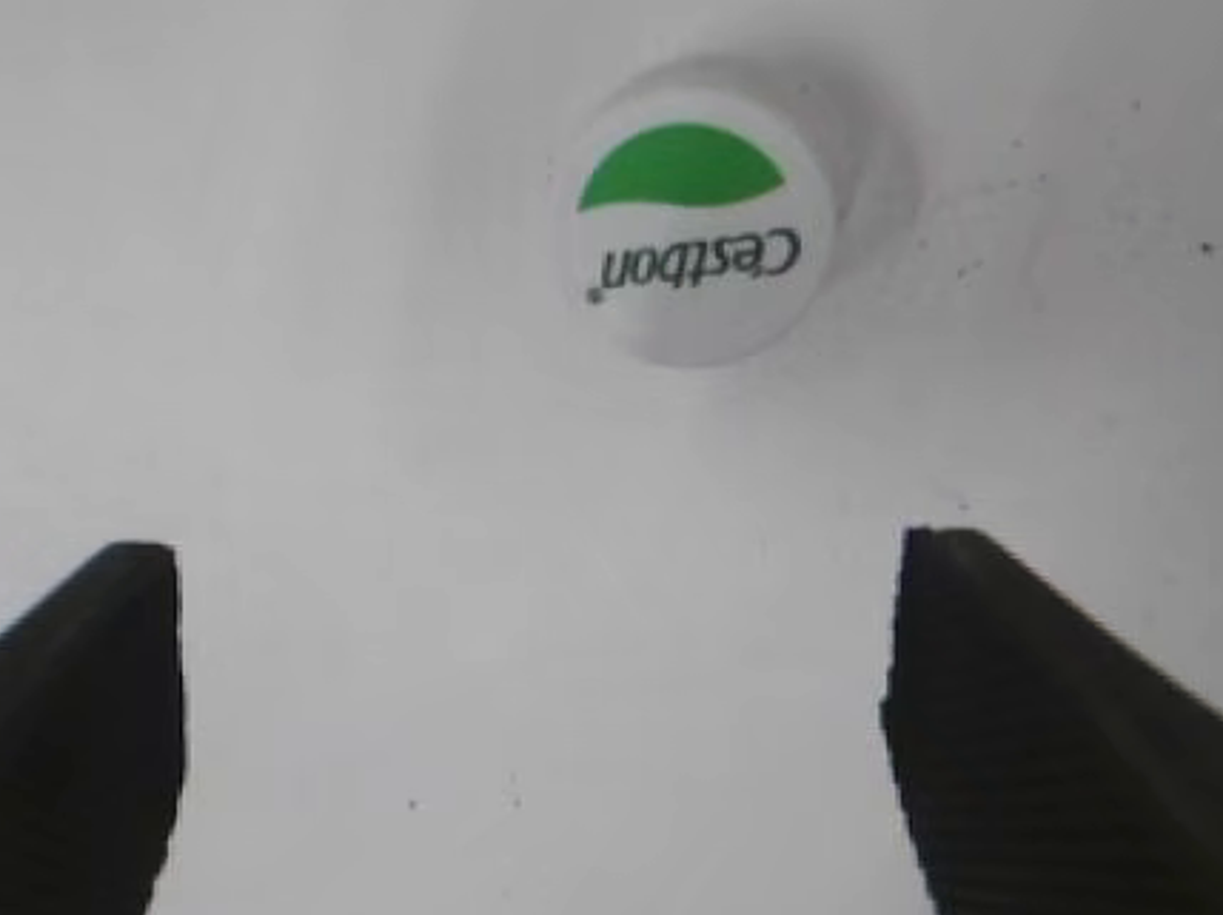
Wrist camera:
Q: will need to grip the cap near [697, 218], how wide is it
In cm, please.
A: 2.9 centimeters.
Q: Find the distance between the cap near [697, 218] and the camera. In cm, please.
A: 14.7 centimeters.
